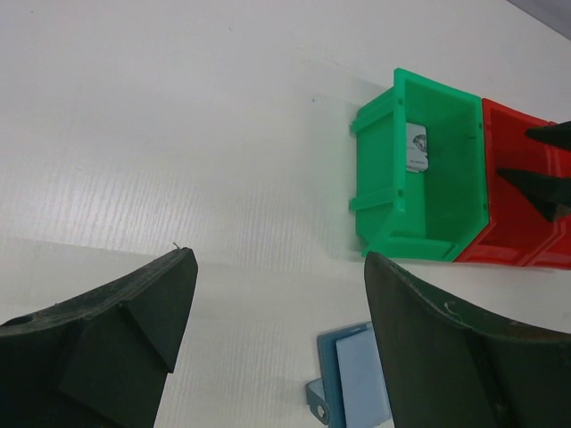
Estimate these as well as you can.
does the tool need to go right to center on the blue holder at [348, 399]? Yep.
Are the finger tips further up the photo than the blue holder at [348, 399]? Yep.
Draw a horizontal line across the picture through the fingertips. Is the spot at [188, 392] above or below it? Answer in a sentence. In the picture, the spot at [188, 392] is below the fingertips.
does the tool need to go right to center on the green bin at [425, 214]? Yep.
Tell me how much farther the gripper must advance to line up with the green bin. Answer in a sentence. Along the tool axis, the green bin sits beyond the tool tip by 188 millimetres.
